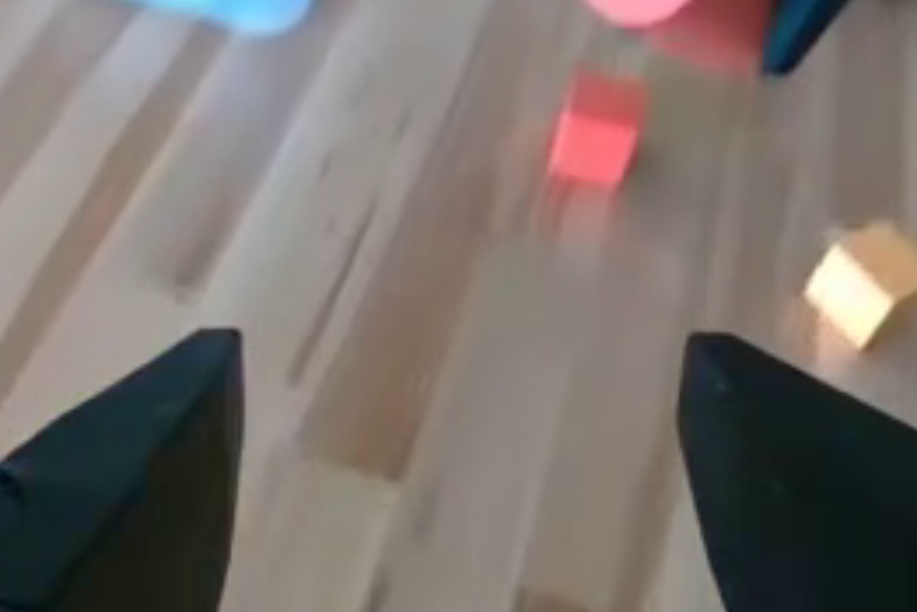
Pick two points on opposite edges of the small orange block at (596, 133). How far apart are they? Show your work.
Real size ≈ 4.6 cm
Edges: (584, 184), (611, 75)
Apparent size = √((611 - 584)² + (184 - 75)²) = 112 px
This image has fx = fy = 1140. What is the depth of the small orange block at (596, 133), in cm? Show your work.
Depth = focal length · real size / apparent size = 1140 · 4.6 / 112 = 46.8 cm
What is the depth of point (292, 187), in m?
0.451
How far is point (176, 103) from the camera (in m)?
0.475
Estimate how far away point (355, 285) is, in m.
0.422
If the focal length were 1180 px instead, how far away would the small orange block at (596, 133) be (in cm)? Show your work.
Depth = focal length · real size / apparent size = 1180 · 4.6 / 112 = 48.5 cm
